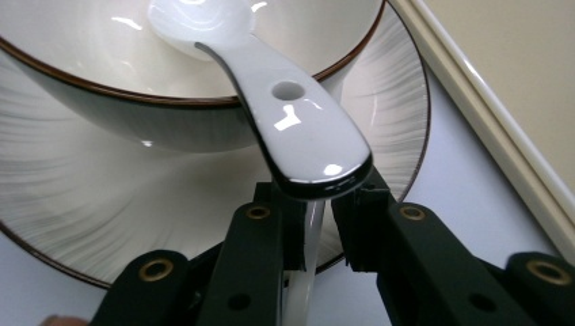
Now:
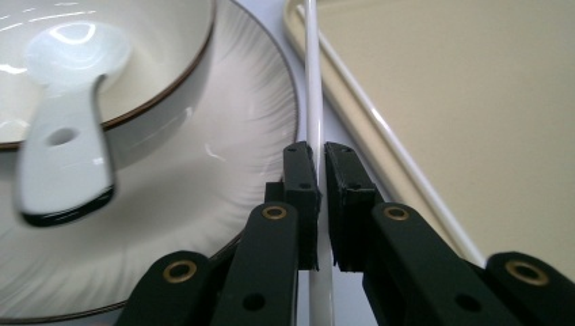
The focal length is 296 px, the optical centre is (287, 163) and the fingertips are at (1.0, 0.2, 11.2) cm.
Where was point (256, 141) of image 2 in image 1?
[372, 119]
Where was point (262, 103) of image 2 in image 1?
[377, 77]
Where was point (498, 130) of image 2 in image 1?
out of view
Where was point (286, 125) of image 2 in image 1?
[413, 101]
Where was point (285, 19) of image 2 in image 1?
out of view
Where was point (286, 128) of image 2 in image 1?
[413, 105]
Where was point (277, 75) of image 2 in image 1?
[398, 44]
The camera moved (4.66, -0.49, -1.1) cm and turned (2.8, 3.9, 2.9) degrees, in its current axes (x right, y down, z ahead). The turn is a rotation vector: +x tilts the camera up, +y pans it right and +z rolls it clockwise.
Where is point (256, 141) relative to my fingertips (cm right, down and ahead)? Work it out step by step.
Same point in image 1: (372, 119)
Lens distortion: small
With the camera's turn undone = (372, 119) rotated by (-2.8, -3.9, -2.9) degrees = (348, 131)
Disparity in x = 348 − 256 = 92 px
Pixels from centre = 348 − 287 = 61 px
Depth = (focal length × move right − pixels from centre × move ahead) ÷ disparity = (296 × 4.66 − 61 × (-1.1)) ÷ 92 = (1379.36 − (-67.1)) ÷ 92 = 1446.46 ÷ 92 = 15.7 cm
Right of the camera = (x − centre x) × depth ÷ focal length = (256 − 287) × 15.7 ÷ 296 = -1.6 cm
Down from the camera = (y − centre y) × depth ÷ focal length = (141 − 163) × 15.7 ÷ 296 = -1.2 cm
Offset = (right, down, depth) − fingertips = (-1.6, -1.2, 15.7) − (1.0, 0.2, 11.2) = (-2.6, -1.4, 4.5) cm
Would the fingertips close on that exact spot? no
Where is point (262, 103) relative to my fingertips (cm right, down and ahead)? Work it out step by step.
Same point in image 1: (377, 77)
Lens distortion: small
With the camera's turn undone = (377, 77) rotated by (-2.8, -3.9, -2.9) degrees = (350, 90)
Disparity in x = 350 − 262 = 88 px
Pixels from centre = 350 − 287 = 63 px
Depth = (focal length × move right − pixels from centre × move ahead) ÷ disparity = (296 × 4.66 − 63 × (-1.1)) ÷ 88 = (1379.36 − (-69.3)) ÷ 88 = 1448.66 ÷ 88 = 16.5 cm
Right of the camera = (x − centre x) × depth ÷ focal length = (262 − 287) × 16.5 ÷ 296 = -1.4 cm
Down from the camera = (y − centre y) × depth ÷ focal length = (103 − 163) × 16.5 ÷ 296 = -3.3 cm
Offset = (right, down, depth) − fingertips = (-1.4, -3.3, 16.5) − (1.0, 0.2, 11.2) = (-2.4, -3.5, 5.3) cm
Would the fingertips close on that exact spot? no
